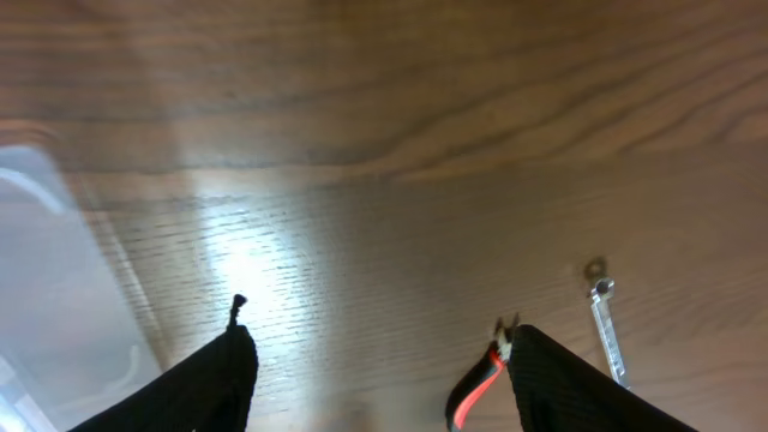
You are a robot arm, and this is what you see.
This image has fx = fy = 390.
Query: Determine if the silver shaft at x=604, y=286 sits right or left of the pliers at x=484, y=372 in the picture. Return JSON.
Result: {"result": "right"}
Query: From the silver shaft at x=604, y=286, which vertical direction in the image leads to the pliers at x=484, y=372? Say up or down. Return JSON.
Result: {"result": "down"}
